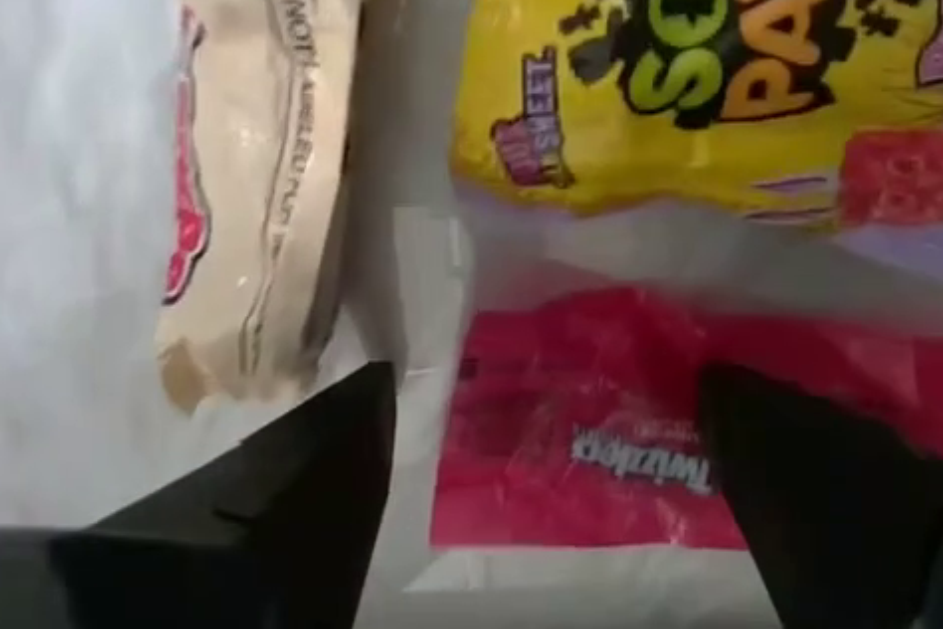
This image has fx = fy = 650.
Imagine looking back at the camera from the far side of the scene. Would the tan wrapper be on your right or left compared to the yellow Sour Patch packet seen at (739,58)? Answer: Right.
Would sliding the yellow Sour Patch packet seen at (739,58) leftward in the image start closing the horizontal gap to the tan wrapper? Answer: Yes.
